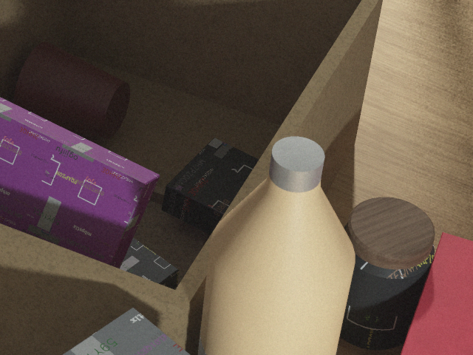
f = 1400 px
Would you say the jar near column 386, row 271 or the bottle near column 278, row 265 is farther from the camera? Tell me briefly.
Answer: It's the jar.
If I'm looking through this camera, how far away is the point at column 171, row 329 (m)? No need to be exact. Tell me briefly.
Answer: The depth is 0.90 metres.
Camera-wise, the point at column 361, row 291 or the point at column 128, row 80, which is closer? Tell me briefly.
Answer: the point at column 361, row 291
